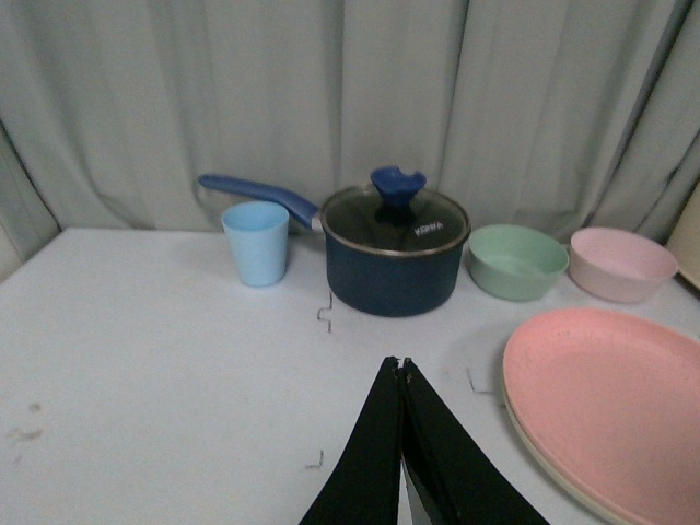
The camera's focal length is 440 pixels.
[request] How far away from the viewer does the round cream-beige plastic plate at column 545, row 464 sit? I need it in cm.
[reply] 32.5 centimetres
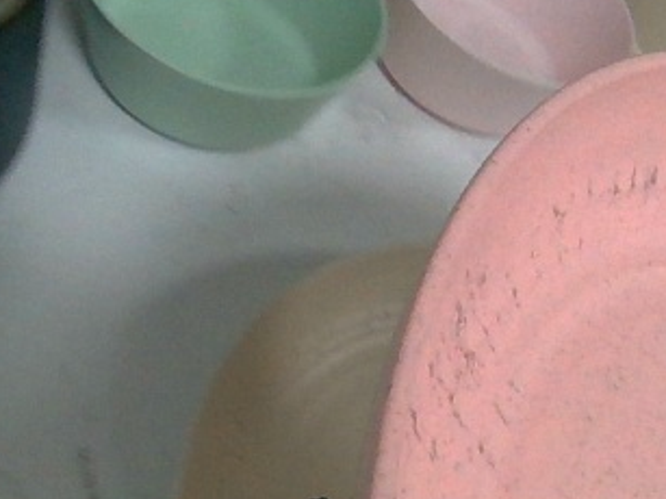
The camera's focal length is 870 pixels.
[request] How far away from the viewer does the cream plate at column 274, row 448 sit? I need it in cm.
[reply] 25.4 centimetres
